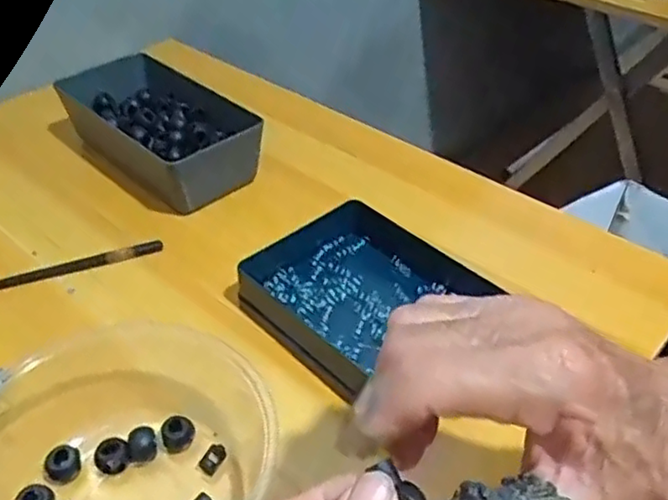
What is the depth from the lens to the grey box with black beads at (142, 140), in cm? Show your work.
Opposite edges: (57, 81), (246, 185)
True size across the view ≈ 17.8 cm
Size in pixels = sqrt((246 - 57)^2 + (185 - 81)^2) = 216 px
Focal length ≈ 660 px
Depth = focal length * true size / size in pixels = 660 * 17.8 / 216 = 54.4 cm
